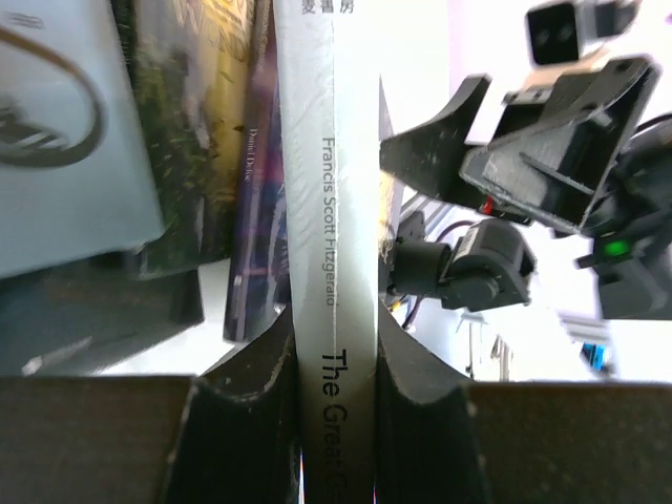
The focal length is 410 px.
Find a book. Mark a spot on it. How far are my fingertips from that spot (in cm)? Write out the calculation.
Where the fingertips would meet: pixel (337, 304), depth ≈ 14.9 cm
Book: pixel (328, 72), depth ≈ 7.2 cm
Forward = object depth − fingertip depth = 7.2 − 14.9 = -7.7 cm
Right of the fingertips ≈ -0.1 cm
Down from the fingertips ≈ -5.1 cm
Distance = √(forward² + right² + down²) = √((-7.7)² + (-0.1)² + (-5.1)²) = 9.2 cm
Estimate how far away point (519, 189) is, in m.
0.210
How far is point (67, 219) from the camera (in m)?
0.125
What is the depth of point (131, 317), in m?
0.188
